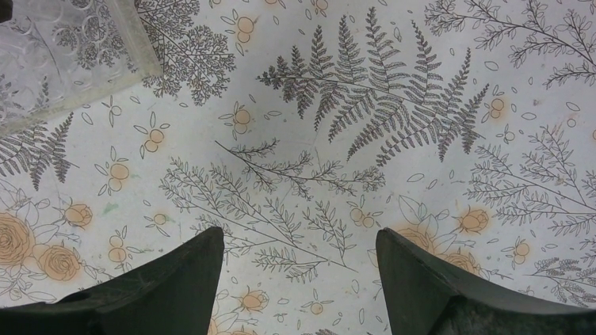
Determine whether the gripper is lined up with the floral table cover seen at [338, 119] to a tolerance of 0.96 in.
No

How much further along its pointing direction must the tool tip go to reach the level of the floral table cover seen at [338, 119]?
Close to 11.0 cm.

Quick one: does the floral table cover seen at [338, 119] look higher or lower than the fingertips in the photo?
In the photo, the floral table cover seen at [338, 119] appears higher than the fingertips.

